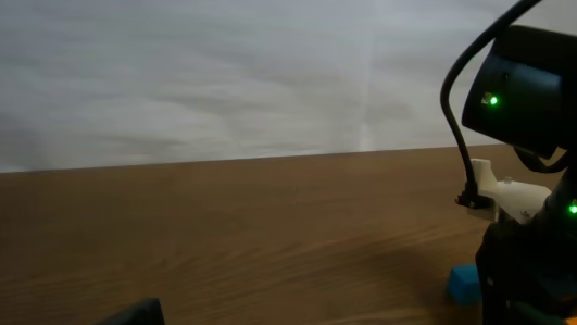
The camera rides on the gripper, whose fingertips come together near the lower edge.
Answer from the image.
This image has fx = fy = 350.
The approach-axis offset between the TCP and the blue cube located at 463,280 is 0.208 m.
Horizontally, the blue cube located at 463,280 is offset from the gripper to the right.
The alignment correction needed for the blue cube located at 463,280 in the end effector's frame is 0.119 m to the right and 0.157 m down.
